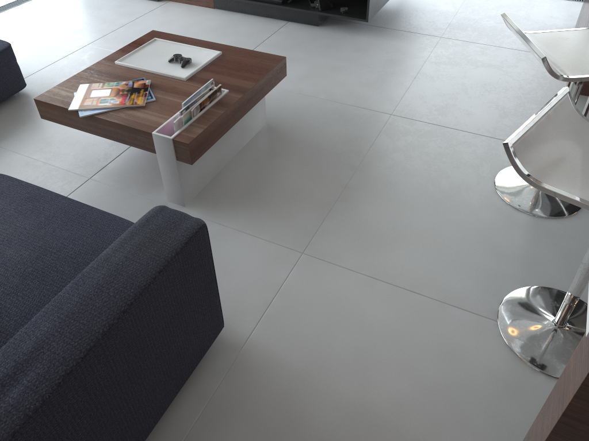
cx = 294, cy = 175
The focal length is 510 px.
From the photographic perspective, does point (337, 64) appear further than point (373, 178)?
Yes

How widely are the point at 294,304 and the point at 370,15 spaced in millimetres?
2243

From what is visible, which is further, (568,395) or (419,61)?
(419,61)

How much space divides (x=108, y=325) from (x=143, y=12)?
3.27 meters

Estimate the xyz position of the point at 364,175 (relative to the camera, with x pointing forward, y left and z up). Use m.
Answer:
(2.26, -0.31, 0.00)

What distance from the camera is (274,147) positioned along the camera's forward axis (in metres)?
2.44

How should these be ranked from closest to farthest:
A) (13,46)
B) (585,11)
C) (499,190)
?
1. (499,190)
2. (585,11)
3. (13,46)

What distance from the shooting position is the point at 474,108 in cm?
268

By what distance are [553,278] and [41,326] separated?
1.61 m

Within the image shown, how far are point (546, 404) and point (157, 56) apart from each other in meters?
2.11

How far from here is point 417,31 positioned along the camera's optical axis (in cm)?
349

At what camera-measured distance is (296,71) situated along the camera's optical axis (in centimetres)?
305

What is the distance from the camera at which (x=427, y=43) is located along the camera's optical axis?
332cm

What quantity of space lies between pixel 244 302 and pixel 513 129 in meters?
1.63

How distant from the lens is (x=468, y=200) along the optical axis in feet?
6.95

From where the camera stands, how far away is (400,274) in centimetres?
181

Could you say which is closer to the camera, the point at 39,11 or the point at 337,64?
the point at 337,64

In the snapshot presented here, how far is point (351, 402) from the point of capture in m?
1.45

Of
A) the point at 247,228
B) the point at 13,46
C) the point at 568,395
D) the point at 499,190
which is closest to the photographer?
the point at 568,395

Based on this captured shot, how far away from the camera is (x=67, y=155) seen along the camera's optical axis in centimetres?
241

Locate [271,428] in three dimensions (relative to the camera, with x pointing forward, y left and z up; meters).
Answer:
(1.40, 0.06, -0.70)

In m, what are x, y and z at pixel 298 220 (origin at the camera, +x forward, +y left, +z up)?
(2.04, -0.02, -0.18)

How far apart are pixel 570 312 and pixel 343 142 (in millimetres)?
1239
